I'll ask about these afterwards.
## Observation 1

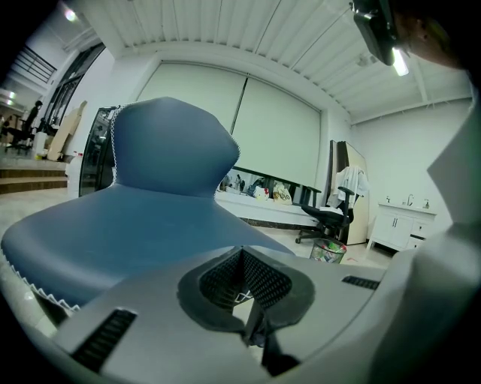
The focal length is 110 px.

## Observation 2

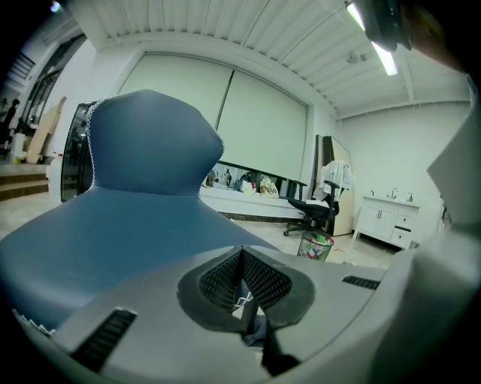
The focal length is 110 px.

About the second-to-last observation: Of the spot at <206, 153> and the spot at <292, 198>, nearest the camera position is the spot at <206, 153>.
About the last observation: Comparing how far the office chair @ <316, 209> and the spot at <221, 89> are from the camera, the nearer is the office chair @ <316, 209>.
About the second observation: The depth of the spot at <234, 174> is 1.85 meters.
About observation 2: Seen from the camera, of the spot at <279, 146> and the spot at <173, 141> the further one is the spot at <279, 146>.
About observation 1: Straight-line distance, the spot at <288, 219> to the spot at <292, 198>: 0.50 meters.
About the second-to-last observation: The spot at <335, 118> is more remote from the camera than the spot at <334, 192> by 0.44 meters.
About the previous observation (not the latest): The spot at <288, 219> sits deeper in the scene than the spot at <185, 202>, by 1.44 meters.
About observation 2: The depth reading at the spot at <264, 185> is 1.92 meters.
